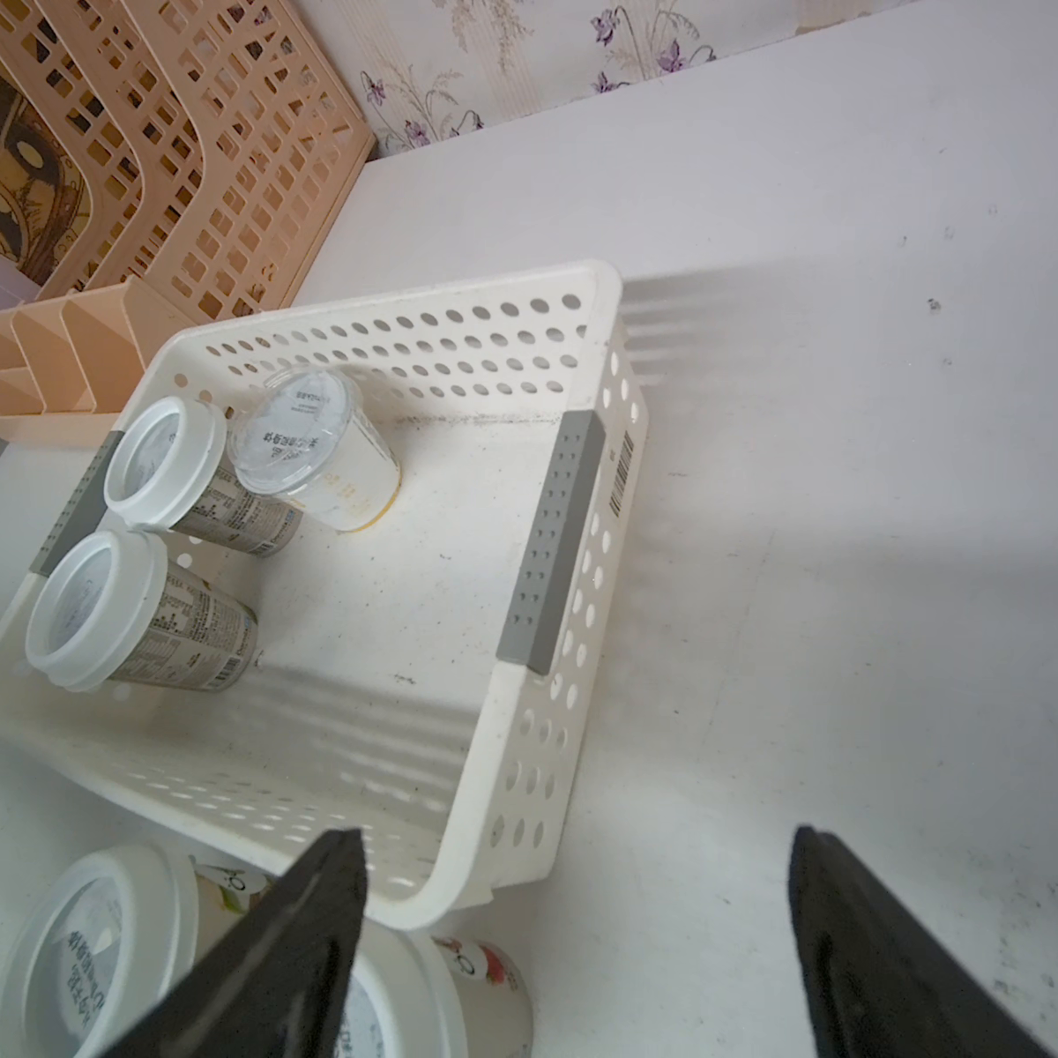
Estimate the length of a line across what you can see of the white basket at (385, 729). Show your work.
Real size: about 21.7 cm
Edge pixels: (226, 850), (483, 281)
Size in the image = sqrt((483 - 226)^2 + (850 - 281)^2) = 624 px
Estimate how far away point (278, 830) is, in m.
0.20
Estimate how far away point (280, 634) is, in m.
0.33
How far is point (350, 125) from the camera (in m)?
0.53
